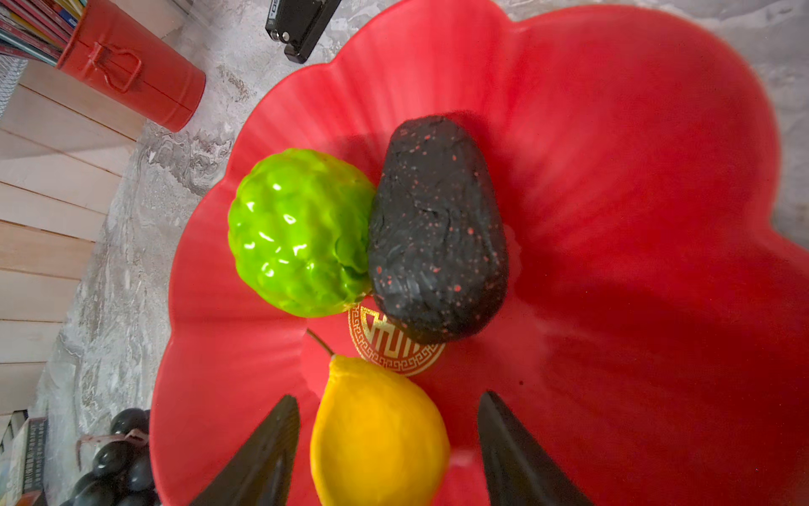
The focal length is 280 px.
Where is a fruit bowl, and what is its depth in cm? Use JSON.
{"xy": [641, 350], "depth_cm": 8.7}
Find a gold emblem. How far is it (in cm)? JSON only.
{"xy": [380, 341], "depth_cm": 15.3}
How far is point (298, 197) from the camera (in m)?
0.113
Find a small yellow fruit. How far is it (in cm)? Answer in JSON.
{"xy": [380, 441], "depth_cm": 9.7}
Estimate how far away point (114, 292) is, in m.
0.365
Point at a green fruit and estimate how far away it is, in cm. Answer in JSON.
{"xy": [299, 215], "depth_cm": 11.2}
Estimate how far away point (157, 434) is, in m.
0.138
